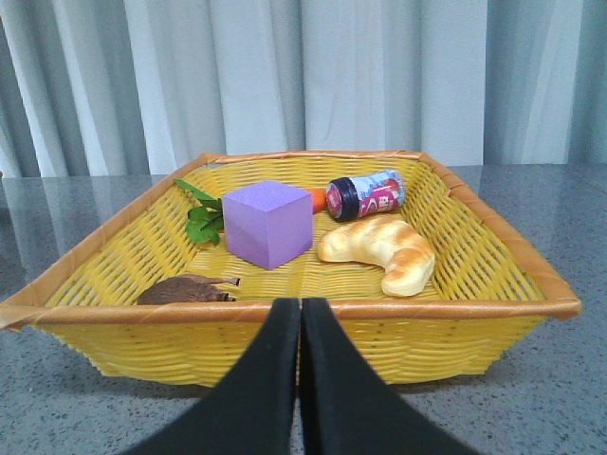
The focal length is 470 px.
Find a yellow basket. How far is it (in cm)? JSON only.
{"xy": [491, 288], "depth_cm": 29.2}
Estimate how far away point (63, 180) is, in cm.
72.7
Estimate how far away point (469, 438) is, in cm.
24.3
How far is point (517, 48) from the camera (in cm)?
68.1
